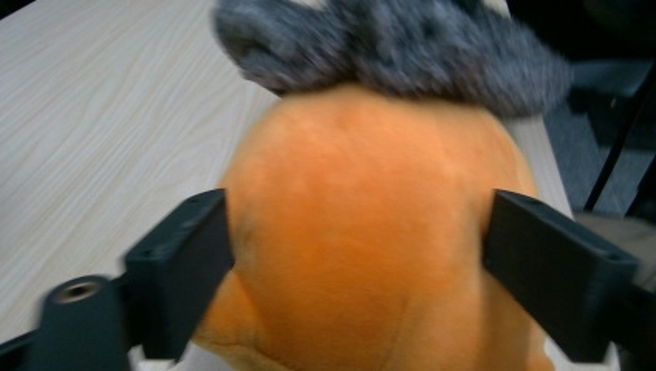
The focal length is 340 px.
Operator: Depth check: which is nearer the camera, pixel (502, 153) or pixel (395, 283)?
Robot: Pixel (395, 283).
Operator: From this vantage point, how far off is pixel (372, 339)? A rough figure will do. Say it as you would aloud.
Robot: Eight centimetres.
Operator: Distance between pixel (502, 153) and pixel (579, 133) please
A rough figure will do. Say it as you would aloud.
Robot: One hundred thirty-four centimetres.
Operator: Tell me the distance from the viewpoint to pixel (472, 268). A rough figure will do. Say it as you would aloud.
Robot: Nine centimetres.
Operator: What depth does the camera see pixel (336, 65) at? A rough figure will do. Say it as you would aloud.
Robot: Eleven centimetres.
Operator: How far do you reckon pixel (336, 65) is from pixel (472, 268)? A rough figure will do. Say it as you would aloud.
Robot: Seven centimetres.
Operator: For this image, determine the depth of pixel (76, 200). A rough figure will do. Say it as you would aloud.
Robot: Twenty-two centimetres.
Operator: Camera distance of pixel (579, 133)? A rough figure will do. Say it as you would aloud.
Robot: One hundred fifteen centimetres.
